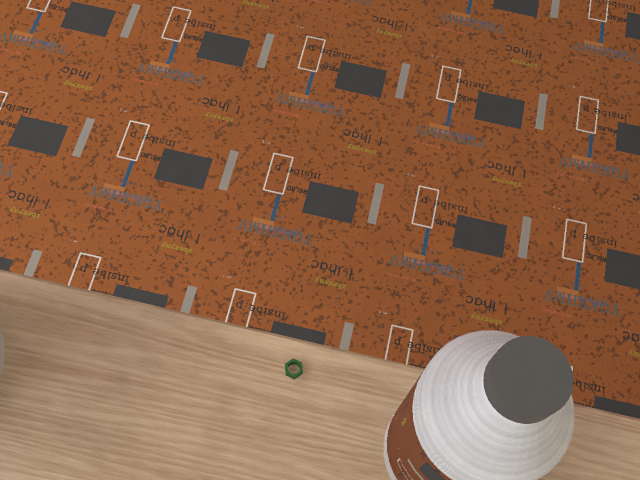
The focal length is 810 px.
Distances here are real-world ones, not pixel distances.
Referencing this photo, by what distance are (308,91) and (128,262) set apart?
1.401ft

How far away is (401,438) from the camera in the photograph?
1.270ft

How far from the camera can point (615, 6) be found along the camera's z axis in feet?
4.994

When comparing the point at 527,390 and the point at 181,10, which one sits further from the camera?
the point at 181,10

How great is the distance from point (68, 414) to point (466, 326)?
0.884 m

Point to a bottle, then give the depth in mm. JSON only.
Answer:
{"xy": [484, 412], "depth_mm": 313}

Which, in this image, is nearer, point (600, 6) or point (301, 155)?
point (301, 155)

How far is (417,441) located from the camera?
0.355m

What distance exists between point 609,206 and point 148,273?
0.757m

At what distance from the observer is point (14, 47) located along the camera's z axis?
4.620ft

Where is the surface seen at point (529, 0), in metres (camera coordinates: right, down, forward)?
(0.390, -0.446, 1.516)

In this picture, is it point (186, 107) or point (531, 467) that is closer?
point (531, 467)

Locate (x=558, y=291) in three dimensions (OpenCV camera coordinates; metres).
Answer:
(0.376, 0.081, 1.283)

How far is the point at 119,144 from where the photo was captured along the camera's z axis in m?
1.343

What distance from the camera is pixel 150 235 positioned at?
50.44 inches

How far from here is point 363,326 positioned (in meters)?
1.241

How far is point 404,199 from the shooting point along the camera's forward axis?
1.333 m

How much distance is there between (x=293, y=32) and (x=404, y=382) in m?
1.094
